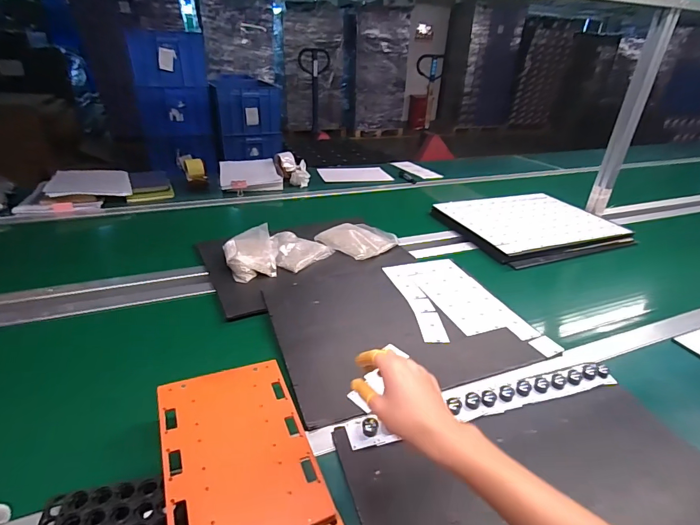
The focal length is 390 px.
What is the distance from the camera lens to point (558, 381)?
62.6 cm

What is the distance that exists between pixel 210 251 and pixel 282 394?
1.693ft

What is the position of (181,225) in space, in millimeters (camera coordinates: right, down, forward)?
(-816, -178, 1877)

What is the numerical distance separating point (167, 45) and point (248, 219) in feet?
3.444

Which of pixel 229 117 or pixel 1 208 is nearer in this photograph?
pixel 1 208

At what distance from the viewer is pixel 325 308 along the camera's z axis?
2.557 feet

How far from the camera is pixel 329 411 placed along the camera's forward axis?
1.891 feet

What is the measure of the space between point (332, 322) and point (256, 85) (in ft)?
6.725

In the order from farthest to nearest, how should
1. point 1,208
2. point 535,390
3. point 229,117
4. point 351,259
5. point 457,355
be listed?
point 229,117 → point 1,208 → point 351,259 → point 457,355 → point 535,390

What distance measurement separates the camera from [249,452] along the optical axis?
17.89 inches

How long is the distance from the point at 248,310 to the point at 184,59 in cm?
194.9

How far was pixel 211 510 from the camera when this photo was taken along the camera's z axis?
0.397 meters

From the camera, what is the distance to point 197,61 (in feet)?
7.126

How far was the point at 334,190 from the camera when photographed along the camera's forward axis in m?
1.500

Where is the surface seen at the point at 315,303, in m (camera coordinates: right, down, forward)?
(-0.070, 0.084, 0.793)

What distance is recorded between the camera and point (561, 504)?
32.6 cm

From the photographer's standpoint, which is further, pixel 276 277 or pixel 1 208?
pixel 1 208

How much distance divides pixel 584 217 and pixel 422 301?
73.5 centimetres

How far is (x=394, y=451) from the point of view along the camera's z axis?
0.515 metres

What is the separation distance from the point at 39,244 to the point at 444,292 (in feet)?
4.283

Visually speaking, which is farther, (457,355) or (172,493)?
(457,355)

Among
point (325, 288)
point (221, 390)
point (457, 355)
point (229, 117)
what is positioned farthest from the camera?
point (229, 117)

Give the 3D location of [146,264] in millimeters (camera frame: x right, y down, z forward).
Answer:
(-933, 11, 1782)
